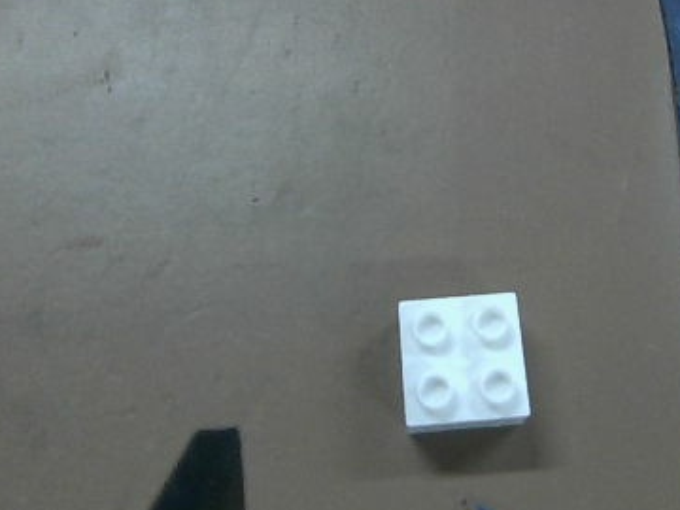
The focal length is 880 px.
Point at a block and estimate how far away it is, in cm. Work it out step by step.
Pixel: (459, 342)
Edges: (457, 298), (469, 428)
Size in pixels = √((469 − 457)² + (428 − 298)²) = 131 px
Actual size ≈ 3.3 cm
Depth = focal length × actual size ÷ size in pixels = 880 × 3.3 ÷ 131 = 22.2 cm
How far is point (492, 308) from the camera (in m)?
0.229
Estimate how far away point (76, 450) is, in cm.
23.6
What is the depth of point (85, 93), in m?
0.279
